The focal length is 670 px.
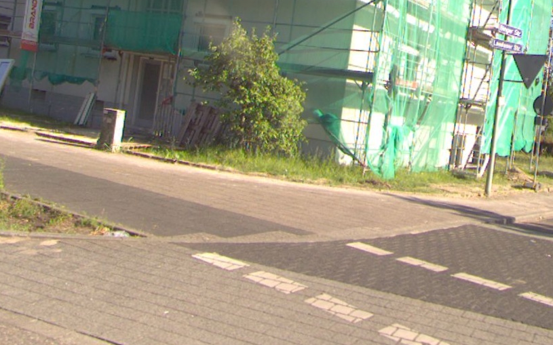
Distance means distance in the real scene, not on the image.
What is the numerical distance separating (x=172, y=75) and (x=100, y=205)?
494 inches

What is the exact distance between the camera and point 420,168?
56.3ft

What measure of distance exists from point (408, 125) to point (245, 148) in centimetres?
626

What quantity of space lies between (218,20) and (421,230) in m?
10.5

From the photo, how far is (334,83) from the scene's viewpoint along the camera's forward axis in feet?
54.0

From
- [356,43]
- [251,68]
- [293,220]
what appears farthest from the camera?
[356,43]

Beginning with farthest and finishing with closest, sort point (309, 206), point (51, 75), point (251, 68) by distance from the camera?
1. point (51, 75)
2. point (251, 68)
3. point (309, 206)

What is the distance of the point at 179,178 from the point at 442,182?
7.95 metres

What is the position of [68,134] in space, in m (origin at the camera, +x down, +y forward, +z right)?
(-0.90, 16.65, -4.80)

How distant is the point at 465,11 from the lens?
17867 mm

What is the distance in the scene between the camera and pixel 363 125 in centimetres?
1717

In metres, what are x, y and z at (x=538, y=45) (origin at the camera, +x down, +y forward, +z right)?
(-4.54, 23.66, 9.73)

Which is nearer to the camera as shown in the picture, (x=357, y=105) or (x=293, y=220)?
(x=293, y=220)

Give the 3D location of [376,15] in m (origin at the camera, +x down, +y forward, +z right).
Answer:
(-3.89, 16.89, 2.58)

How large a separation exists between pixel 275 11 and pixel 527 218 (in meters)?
7.82

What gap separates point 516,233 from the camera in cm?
966

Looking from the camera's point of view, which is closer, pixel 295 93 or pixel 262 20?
pixel 295 93

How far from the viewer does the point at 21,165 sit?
10794 mm

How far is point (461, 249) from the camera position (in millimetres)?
7691

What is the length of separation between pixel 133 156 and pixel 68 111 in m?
10.4

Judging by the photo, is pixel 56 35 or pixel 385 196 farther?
pixel 56 35

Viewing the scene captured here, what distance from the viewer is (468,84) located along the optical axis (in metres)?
22.5

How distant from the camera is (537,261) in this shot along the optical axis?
7.49 meters
